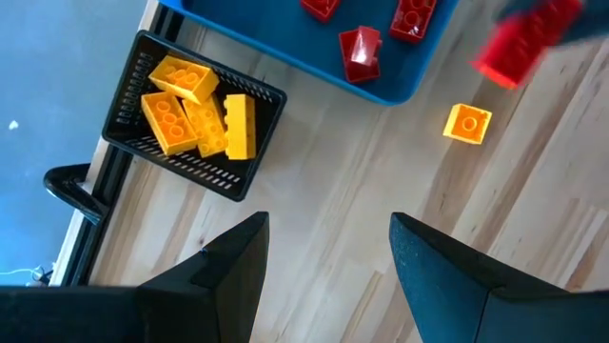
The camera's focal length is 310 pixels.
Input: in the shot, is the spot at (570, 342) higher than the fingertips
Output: no
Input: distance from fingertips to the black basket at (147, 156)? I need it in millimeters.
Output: 253 mm
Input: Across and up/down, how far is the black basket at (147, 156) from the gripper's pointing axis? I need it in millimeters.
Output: left by 165 mm, down by 30 mm
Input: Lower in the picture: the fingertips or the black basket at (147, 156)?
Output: the fingertips
